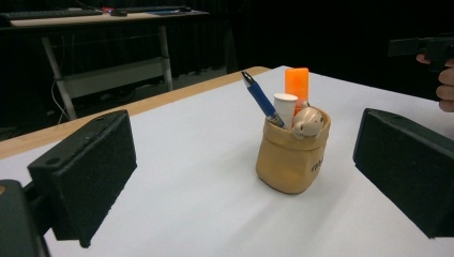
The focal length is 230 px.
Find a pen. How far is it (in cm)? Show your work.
Position in the image: (259, 99)
Opposite edges: (242, 71), (280, 126)
Apparent size = sqrt((280 - 242)**2 + (126 - 71)**2) = 67 px
True size ~ 7.1 cm
Distance from the camera = focal length * true size / apparent size = 230 * 7.1 / 67 = 24.4 cm
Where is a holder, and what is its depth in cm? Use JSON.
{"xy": [289, 155], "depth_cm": 24.2}
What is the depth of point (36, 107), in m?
1.49
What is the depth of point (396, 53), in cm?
37.0
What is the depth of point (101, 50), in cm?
185.9
